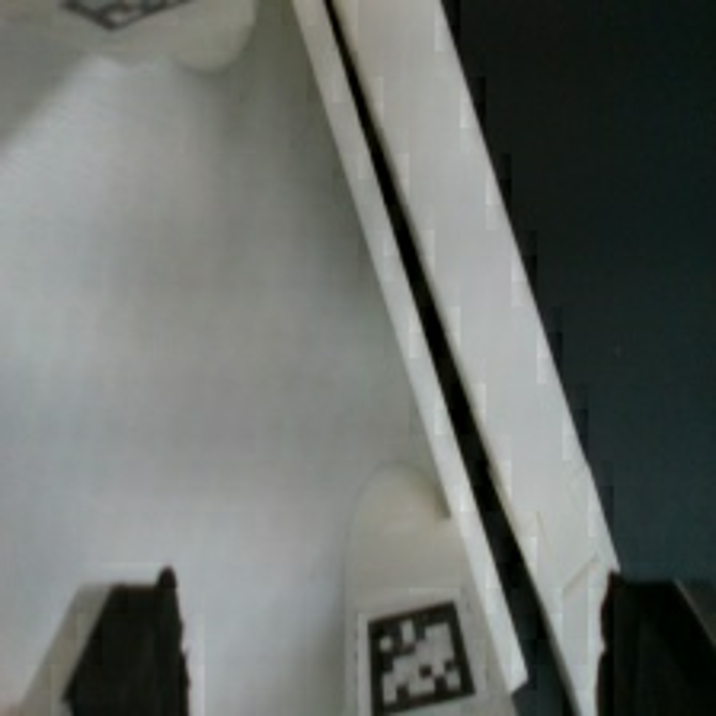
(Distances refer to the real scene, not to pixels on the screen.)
The vector from the point at <493, 334> to the point at <161, 481> has a length of 103 mm.
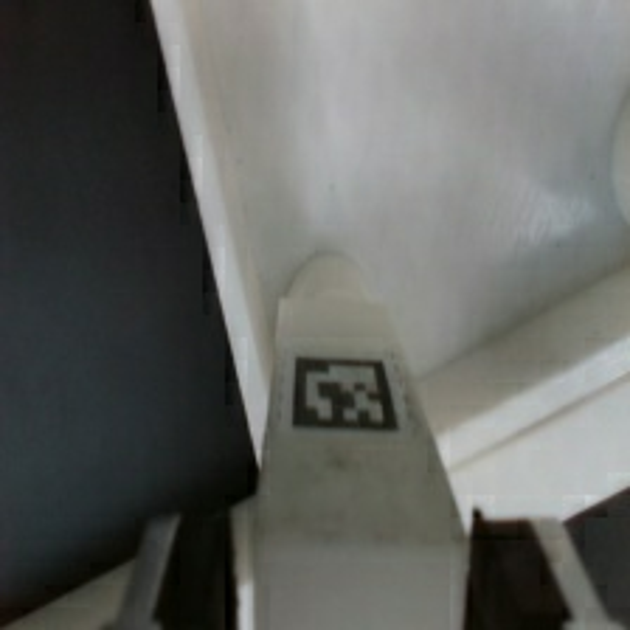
The vector from the point at <119, 74> to the point at <476, 319> has a length of 125 mm.
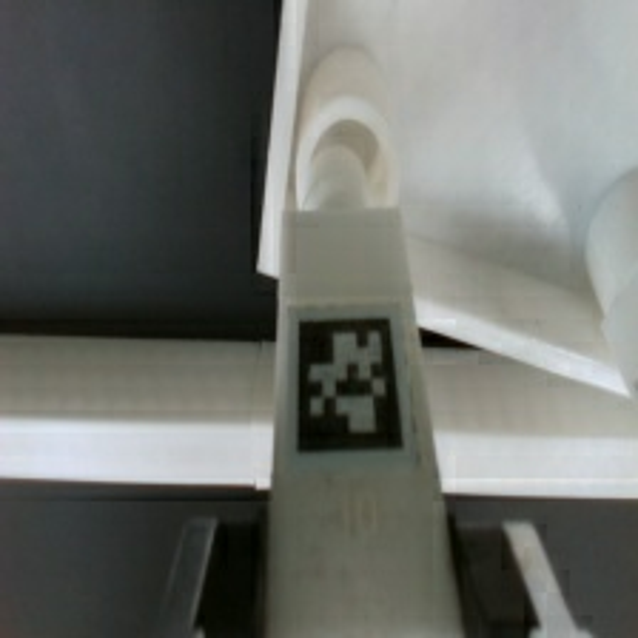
The vector from the point at <582, 49> to the point at <309, 118> has a length of 96 mm.
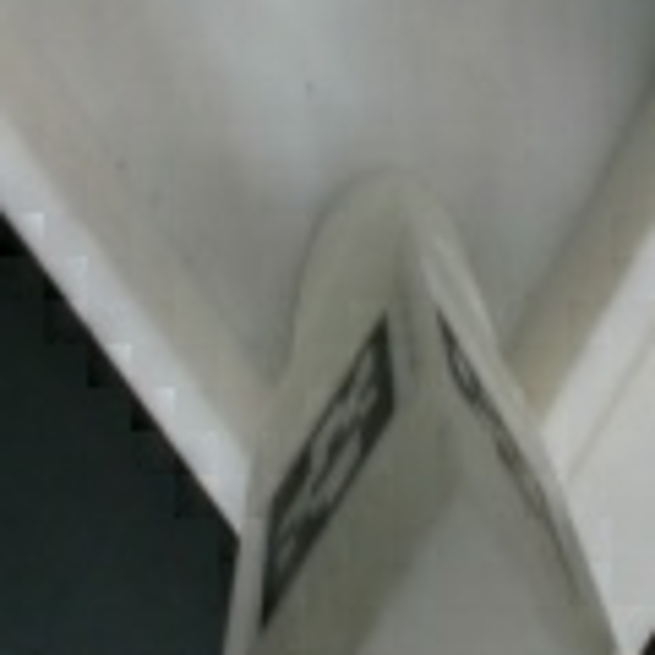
The vector from the point at <144, 128> to the point at <433, 461> has a length of 96 mm.
